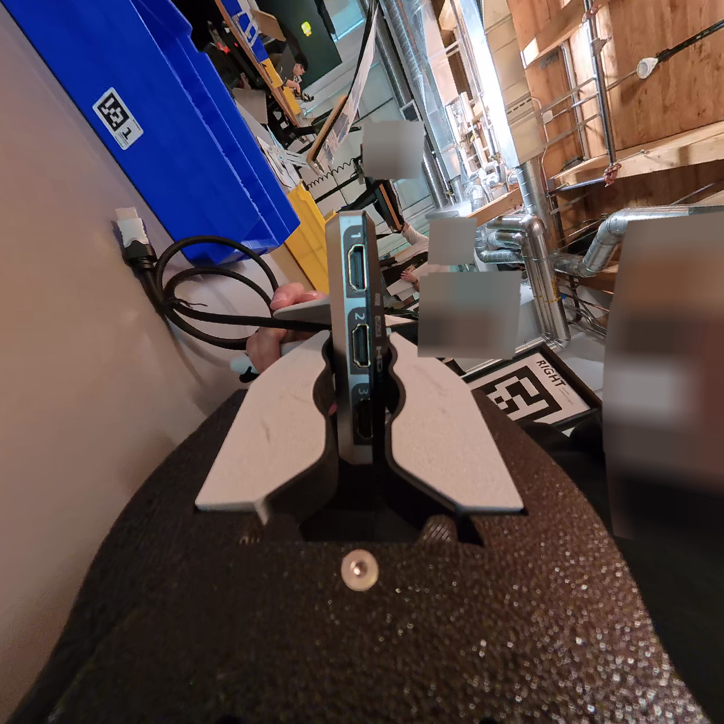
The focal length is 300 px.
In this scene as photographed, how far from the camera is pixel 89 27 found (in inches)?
10.31

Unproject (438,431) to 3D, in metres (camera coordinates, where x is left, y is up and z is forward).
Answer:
(-0.020, -0.018, 0.079)

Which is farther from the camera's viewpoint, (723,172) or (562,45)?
(562,45)

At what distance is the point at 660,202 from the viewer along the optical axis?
2.837m

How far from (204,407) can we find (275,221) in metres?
0.356

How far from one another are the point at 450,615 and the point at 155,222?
408 mm

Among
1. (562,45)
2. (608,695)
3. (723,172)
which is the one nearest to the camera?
(608,695)

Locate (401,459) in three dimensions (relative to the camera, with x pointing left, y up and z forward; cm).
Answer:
(-0.9, -2.3, 7.2)

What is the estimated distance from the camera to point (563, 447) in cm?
36.0

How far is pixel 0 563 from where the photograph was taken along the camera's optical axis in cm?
12.6

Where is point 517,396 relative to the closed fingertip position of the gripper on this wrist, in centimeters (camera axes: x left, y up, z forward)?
(-38.0, -9.4, 59.9)

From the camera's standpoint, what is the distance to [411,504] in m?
0.071

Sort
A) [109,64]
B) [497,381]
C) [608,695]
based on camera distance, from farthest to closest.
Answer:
[497,381] > [109,64] > [608,695]

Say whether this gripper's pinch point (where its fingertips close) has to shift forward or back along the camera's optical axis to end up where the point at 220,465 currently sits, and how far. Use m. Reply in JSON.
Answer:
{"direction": "back", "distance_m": 0.073}

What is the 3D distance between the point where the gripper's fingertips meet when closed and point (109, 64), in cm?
36.5

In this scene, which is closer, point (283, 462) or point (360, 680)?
point (360, 680)

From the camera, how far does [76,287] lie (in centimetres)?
21.1

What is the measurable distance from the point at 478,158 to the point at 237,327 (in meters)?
6.021

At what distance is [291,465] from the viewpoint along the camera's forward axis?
0.070m

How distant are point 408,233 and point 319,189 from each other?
2.247 m

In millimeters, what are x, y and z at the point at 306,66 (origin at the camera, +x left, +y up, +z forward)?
(773, 4072, 4192)

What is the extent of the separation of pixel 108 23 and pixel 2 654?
0.432m

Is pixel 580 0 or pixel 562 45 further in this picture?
pixel 562 45

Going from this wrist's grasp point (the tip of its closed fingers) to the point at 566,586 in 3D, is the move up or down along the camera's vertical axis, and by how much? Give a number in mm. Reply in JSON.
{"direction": "down", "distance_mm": 48}

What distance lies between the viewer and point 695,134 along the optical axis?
7.233ft

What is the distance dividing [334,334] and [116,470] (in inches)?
6.81

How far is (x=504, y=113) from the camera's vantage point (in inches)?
117.07
